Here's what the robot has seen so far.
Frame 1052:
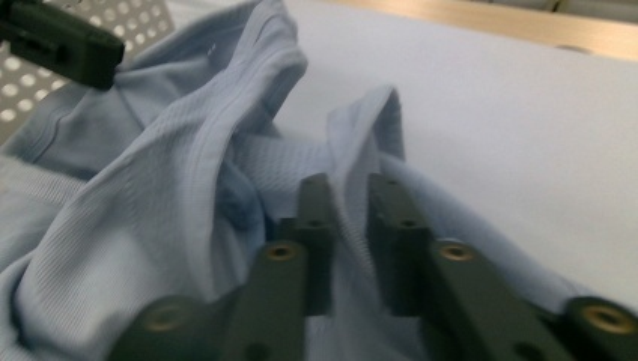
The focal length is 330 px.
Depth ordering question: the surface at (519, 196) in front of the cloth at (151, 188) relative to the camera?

no

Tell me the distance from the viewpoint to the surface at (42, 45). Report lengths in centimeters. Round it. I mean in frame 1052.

about 14cm

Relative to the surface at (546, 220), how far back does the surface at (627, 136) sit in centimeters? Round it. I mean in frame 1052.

about 3cm

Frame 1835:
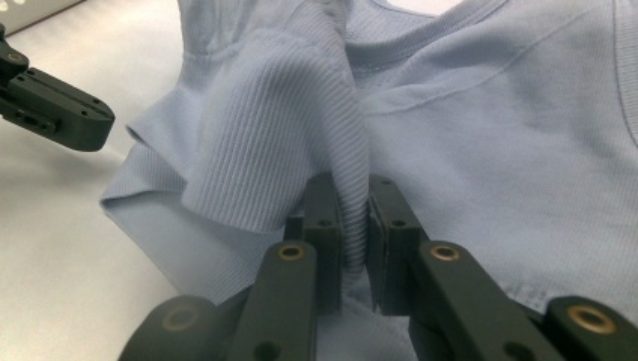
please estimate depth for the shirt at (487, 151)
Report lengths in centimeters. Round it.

about 17cm

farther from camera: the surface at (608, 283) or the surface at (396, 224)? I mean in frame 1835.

the surface at (608, 283)

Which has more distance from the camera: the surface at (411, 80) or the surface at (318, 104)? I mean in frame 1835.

the surface at (411, 80)

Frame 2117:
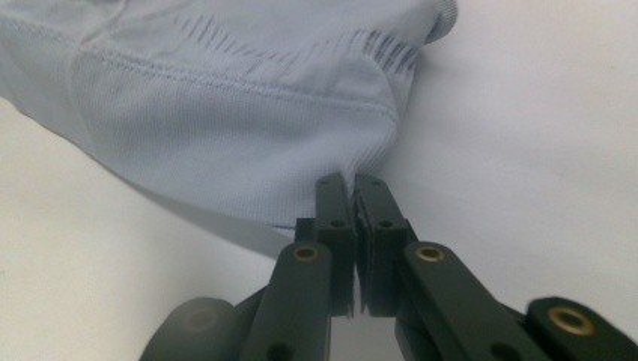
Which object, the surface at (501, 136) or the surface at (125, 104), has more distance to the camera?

the surface at (501, 136)

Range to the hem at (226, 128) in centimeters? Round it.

about 13cm

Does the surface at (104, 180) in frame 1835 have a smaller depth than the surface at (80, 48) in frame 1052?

no

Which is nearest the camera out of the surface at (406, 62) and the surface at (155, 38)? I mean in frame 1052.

the surface at (406, 62)

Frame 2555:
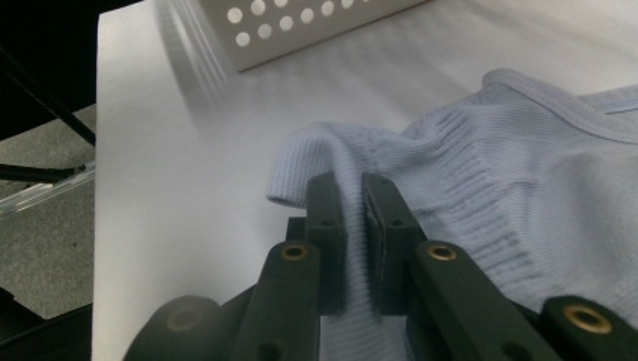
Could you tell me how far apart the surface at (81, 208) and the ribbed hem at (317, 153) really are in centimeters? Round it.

about 134cm

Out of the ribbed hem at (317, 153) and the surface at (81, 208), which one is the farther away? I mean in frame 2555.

the surface at (81, 208)

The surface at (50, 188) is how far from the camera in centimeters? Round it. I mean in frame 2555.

about 125cm

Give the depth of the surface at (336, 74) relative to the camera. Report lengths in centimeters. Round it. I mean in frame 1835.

about 10cm

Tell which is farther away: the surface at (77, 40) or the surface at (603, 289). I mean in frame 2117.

the surface at (77, 40)

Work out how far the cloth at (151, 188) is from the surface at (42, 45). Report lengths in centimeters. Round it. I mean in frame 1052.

about 9cm

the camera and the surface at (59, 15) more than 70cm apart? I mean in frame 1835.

no

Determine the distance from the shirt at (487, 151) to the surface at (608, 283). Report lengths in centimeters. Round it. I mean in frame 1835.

about 8cm

